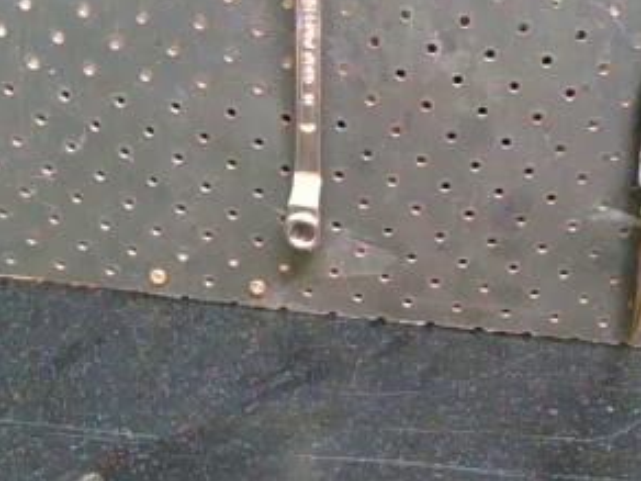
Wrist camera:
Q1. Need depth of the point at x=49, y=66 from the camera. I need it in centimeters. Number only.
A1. 35

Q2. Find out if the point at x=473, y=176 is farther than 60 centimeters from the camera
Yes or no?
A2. no

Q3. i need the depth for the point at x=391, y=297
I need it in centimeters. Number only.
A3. 38

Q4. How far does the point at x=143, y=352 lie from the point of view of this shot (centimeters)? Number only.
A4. 36

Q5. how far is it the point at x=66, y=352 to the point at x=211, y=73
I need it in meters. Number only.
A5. 0.15

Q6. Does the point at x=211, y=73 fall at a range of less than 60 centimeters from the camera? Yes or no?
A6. yes

